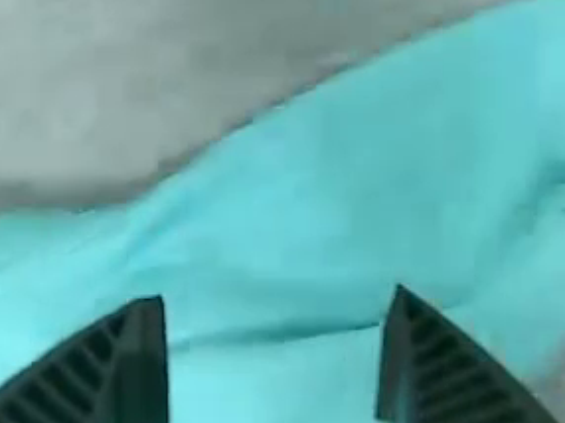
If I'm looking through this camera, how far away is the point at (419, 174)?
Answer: Roughly 259 millimeters
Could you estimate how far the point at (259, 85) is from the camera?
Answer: Roughly 274 millimeters
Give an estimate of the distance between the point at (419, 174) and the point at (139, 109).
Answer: Roughly 90 millimeters
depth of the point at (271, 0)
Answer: Roughly 273 millimeters
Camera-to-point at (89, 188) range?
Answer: Roughly 283 millimeters
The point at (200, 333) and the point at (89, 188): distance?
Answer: Roughly 60 millimeters
